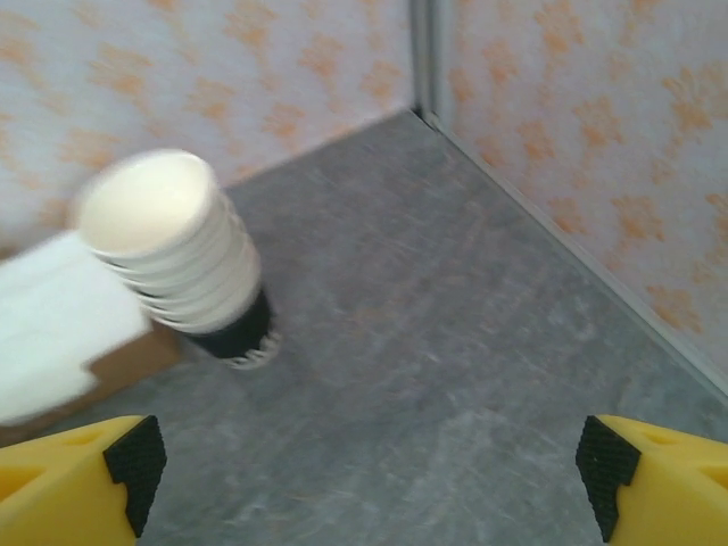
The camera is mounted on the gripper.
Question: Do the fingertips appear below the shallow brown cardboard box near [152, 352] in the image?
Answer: Yes.

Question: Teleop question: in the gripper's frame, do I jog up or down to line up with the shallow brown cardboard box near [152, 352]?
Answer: Down.

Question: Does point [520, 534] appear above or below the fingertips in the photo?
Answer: Below.

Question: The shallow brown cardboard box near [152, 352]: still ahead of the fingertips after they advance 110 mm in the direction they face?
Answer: Yes.

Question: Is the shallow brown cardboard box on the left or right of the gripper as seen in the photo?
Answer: Left.

